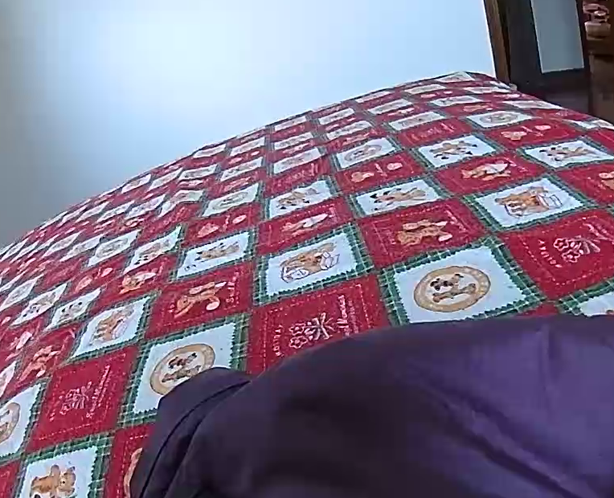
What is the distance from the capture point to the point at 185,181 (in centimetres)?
93.6

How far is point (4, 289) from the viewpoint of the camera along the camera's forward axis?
0.794m

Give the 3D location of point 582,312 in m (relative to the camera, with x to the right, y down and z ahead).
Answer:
(0.164, 0.034, 0.262)

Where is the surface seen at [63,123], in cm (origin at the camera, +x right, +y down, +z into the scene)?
(-110.3, -59.6, 198.1)

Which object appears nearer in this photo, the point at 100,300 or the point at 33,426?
the point at 33,426

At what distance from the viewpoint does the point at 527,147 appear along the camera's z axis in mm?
535

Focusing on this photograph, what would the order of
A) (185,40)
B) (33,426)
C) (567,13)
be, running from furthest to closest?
(567,13)
(185,40)
(33,426)

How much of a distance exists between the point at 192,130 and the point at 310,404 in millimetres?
2110

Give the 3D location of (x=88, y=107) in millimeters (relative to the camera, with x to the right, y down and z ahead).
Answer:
(-975, -649, 1977)

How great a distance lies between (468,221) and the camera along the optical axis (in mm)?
409

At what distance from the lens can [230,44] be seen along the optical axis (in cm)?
196.2

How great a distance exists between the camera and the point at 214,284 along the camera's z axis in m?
0.443

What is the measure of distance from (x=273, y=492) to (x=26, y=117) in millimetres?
2346

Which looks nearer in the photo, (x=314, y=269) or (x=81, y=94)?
(x=314, y=269)

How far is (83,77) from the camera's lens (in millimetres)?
1923

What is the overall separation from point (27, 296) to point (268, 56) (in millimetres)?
1588

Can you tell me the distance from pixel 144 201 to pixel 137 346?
59.6 centimetres

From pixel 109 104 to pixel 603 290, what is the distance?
2.126 meters

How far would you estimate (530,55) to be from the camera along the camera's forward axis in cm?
348.3

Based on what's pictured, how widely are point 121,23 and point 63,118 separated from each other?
46.6 cm

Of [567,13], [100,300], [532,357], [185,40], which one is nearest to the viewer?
[532,357]

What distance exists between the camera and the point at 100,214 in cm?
100.1

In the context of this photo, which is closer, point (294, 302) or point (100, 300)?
point (294, 302)
